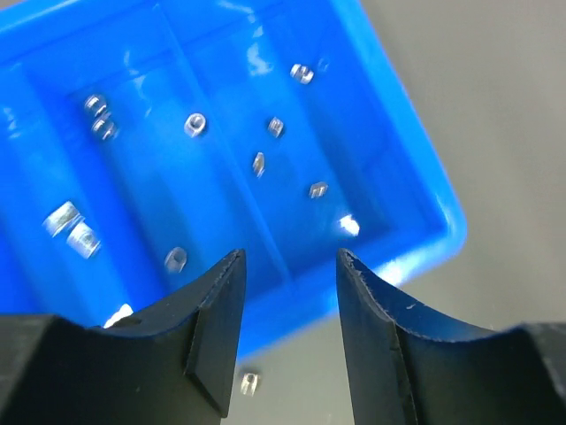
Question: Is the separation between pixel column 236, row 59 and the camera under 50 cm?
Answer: Yes.

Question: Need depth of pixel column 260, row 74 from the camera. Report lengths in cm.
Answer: Roughly 24.7 cm.

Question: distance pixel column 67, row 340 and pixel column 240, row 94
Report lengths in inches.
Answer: 9.1 in or so.

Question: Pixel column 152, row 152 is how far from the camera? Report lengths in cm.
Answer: 24.2 cm or so.

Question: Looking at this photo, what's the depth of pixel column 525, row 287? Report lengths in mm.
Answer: The camera is 250 mm from pixel column 525, row 287.

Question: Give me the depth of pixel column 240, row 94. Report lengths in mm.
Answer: Approximately 246 mm.

